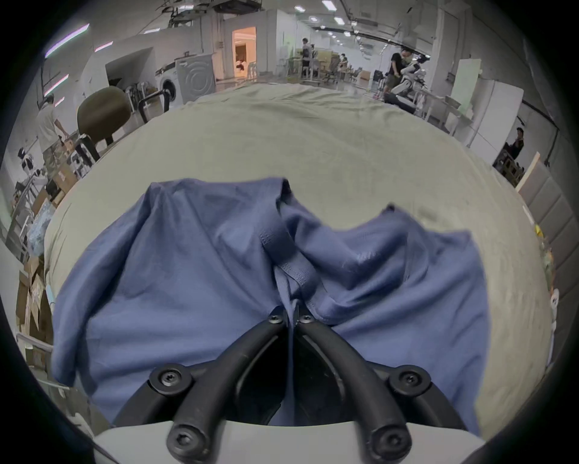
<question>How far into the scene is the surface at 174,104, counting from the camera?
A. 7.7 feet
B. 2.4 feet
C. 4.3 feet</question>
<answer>C</answer>
